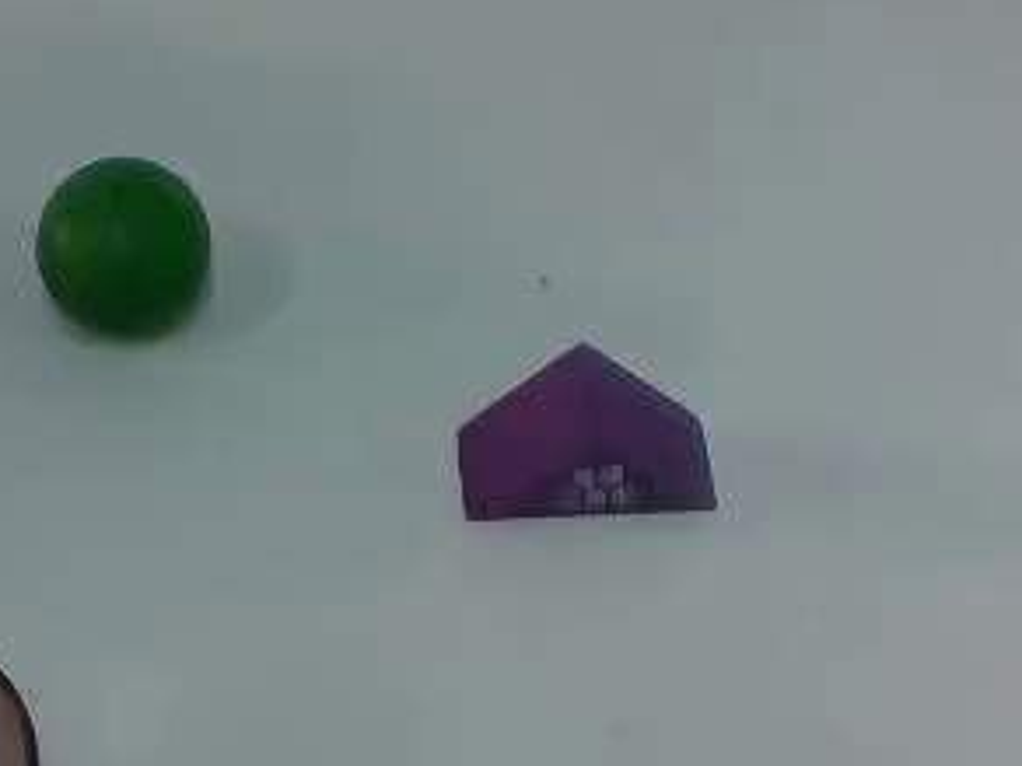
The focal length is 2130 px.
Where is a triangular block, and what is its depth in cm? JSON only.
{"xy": [589, 445], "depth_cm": 47.6}
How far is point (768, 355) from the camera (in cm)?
53.4
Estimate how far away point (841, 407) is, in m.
0.521
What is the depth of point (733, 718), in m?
0.464
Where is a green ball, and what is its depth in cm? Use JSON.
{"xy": [124, 246], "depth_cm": 52.3}
